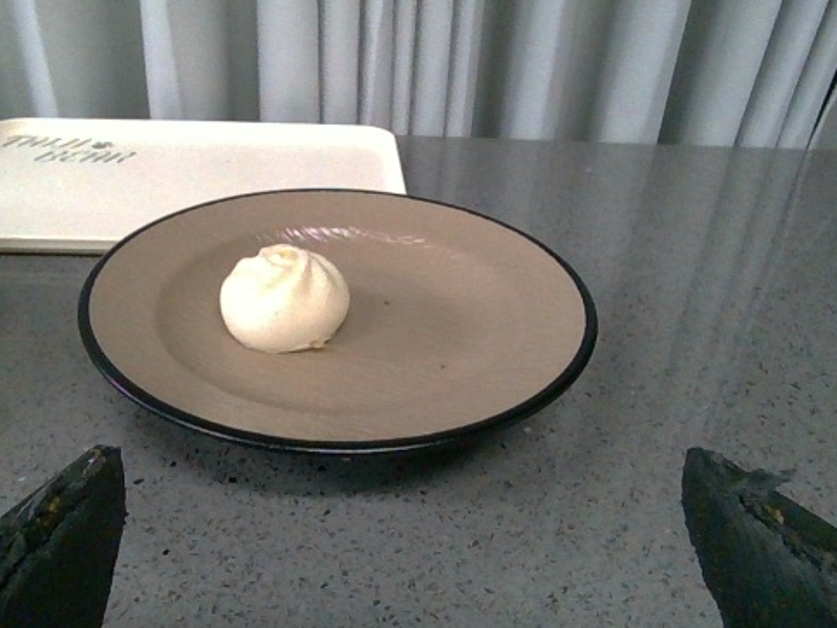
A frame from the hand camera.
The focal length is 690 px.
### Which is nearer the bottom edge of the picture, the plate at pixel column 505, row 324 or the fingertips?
the fingertips

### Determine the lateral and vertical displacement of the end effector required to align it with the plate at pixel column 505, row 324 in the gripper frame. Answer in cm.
right: 7.0 cm, down: 9.2 cm

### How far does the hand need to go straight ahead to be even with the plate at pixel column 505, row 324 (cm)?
19.4 cm

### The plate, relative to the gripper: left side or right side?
right

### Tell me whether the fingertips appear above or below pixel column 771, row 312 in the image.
below

